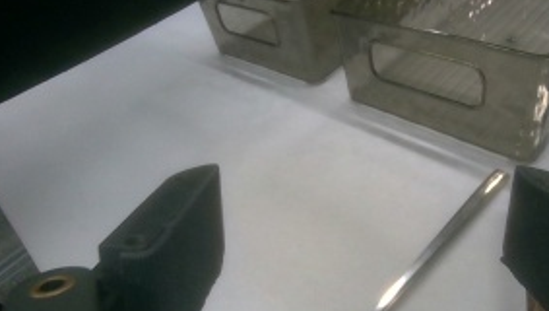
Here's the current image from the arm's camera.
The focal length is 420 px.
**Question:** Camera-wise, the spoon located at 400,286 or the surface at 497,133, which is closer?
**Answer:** spoon located at 400,286

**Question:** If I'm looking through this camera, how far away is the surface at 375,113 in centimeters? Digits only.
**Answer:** 32

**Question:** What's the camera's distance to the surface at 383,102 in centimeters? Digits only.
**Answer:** 31

